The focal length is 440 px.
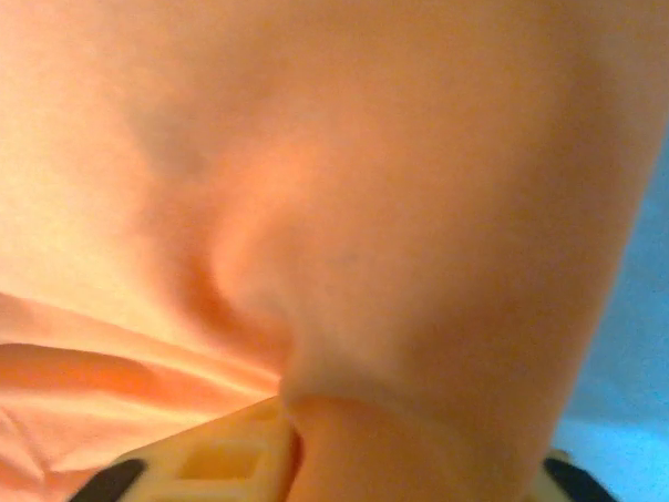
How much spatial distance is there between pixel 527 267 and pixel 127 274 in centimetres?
7.9

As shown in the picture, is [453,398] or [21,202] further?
[21,202]

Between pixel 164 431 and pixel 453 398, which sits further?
pixel 164 431

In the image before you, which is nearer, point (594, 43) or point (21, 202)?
point (594, 43)

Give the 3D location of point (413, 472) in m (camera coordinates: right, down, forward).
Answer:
(0.011, 0.031, 0.061)

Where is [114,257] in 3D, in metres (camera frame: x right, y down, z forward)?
(-0.046, 0.001, 0.092)

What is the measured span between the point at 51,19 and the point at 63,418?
4.04 inches

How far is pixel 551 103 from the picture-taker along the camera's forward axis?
0.216 feet

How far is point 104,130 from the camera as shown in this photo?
8.4cm

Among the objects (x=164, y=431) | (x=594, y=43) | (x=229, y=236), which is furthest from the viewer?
(x=164, y=431)

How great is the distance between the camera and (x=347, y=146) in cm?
7.7

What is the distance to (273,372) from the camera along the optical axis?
9.4cm

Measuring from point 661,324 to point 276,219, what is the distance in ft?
0.235

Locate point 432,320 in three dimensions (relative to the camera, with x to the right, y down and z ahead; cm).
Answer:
(1.7, 1.2, 7.7)

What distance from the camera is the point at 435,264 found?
0.254 ft

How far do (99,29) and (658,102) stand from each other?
0.091 m

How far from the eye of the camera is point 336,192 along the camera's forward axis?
0.259ft

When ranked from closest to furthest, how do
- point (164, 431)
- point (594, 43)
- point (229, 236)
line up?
point (594, 43) < point (229, 236) < point (164, 431)

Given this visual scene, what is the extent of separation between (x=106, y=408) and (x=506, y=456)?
0.327 feet

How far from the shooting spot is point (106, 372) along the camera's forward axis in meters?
0.113

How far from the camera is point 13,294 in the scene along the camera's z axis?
108mm

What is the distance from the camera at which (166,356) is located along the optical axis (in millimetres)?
102
